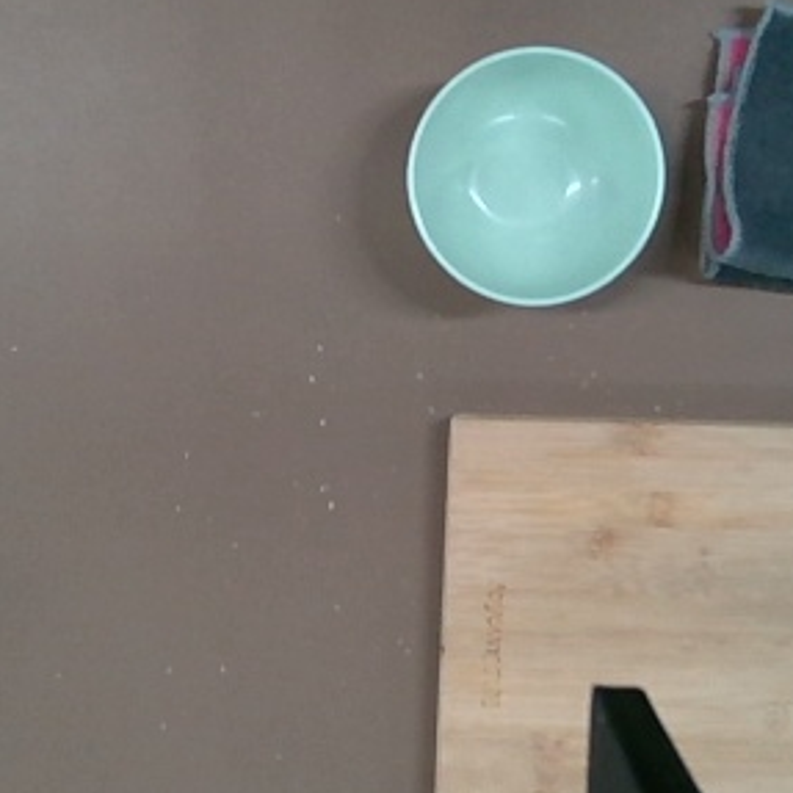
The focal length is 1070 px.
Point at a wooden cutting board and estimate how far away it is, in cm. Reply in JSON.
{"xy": [683, 565], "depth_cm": 55.6}
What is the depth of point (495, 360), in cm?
56.2
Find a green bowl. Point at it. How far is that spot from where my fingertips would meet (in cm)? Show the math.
Where the fingertips would meet: pixel (284, 711), depth ≈ 16.4 cm
Green bowl: pixel (534, 153), depth ≈ 53.5 cm
Forward = object depth − fingertip depth = 53.5 − 16.4 = 37.1 cm
Right of the fingertips ≈ 10.0 cm
Down from the fingertips ≈ -14.4 cm
Straight-line distance = √(forward² + right² + down²) = √(37.1² + 10.0² + (-14.4)²) = 41.0 cm
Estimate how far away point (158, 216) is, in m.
0.557
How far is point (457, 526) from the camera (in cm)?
55.6
